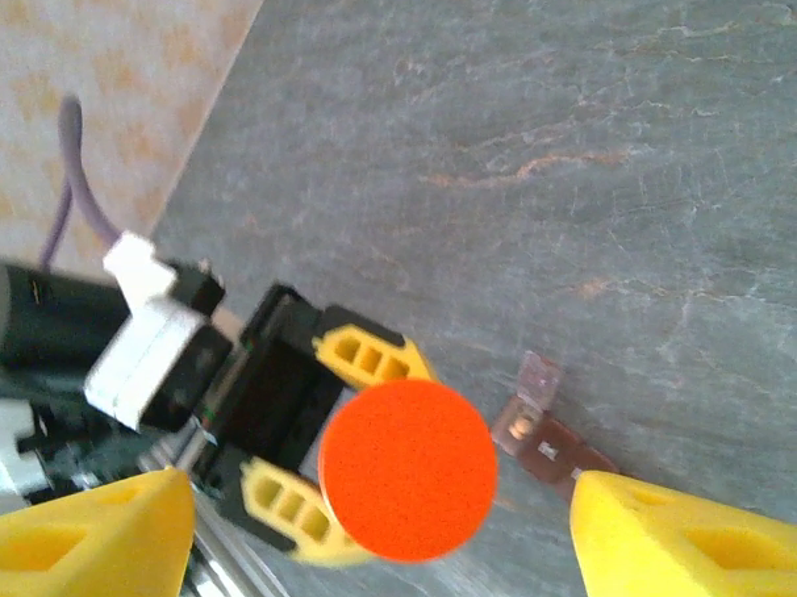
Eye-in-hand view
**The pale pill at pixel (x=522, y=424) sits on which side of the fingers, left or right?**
Right.

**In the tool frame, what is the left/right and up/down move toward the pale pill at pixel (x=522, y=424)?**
0.101 m right, 0.167 m down.

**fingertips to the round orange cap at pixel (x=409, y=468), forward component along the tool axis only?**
Around 0.039 m.

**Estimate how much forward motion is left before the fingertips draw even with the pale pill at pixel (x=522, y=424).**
Around 0.224 m.

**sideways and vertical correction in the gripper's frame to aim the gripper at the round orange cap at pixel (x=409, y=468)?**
0.007 m right, 0.031 m down.

